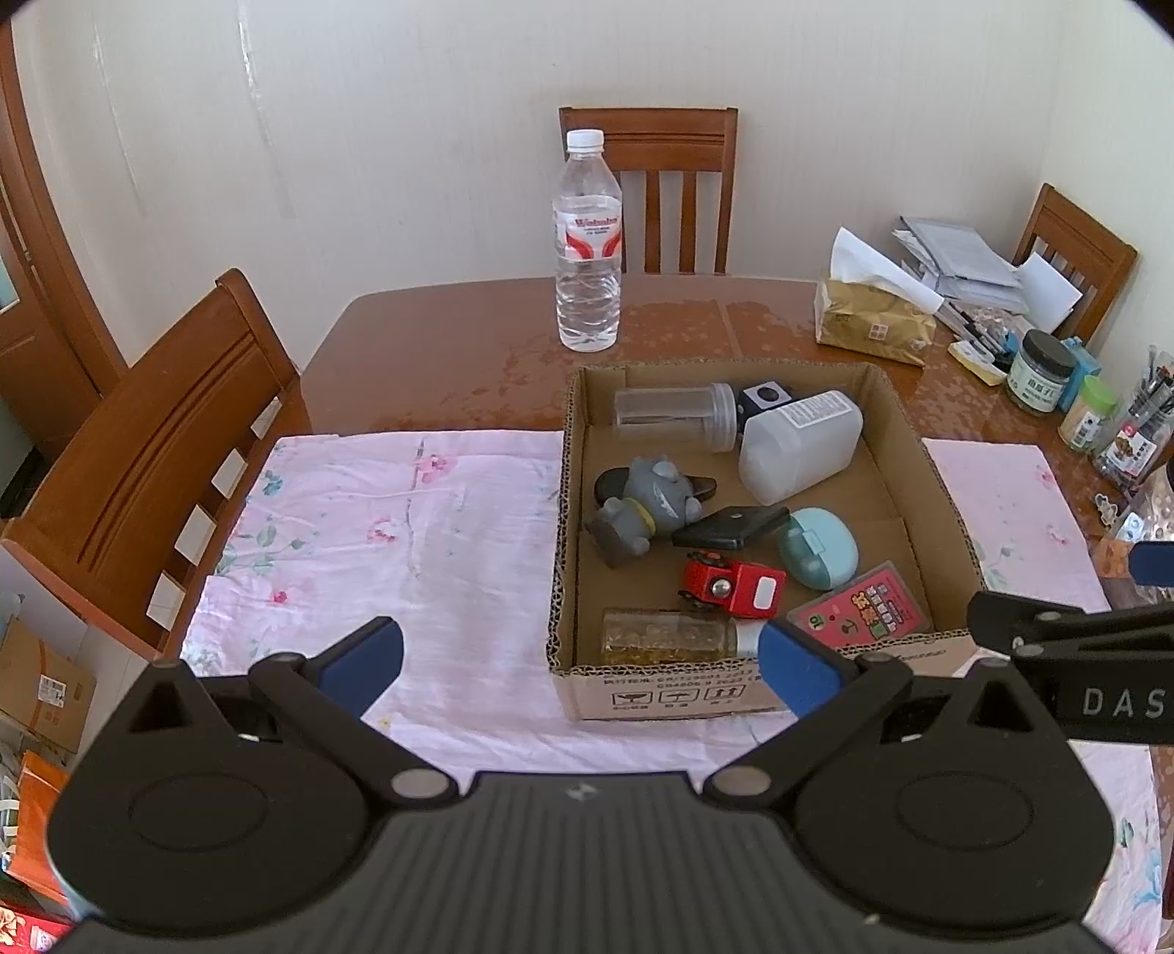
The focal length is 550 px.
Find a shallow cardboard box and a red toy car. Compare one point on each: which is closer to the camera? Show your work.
Shallow cardboard box: at (890, 498), depth ≈ 37.6 cm
Red toy car: at (748, 591), depth ≈ 28.6 cm
Depths: 28.6 < 37.6
Closer: red toy car
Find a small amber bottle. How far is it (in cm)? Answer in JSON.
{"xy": [637, 637], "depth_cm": 27.6}
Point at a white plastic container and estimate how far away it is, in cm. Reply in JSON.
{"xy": [805, 442], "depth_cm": 34.2}
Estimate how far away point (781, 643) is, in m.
0.121
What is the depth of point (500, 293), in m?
0.638
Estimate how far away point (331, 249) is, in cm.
121.6
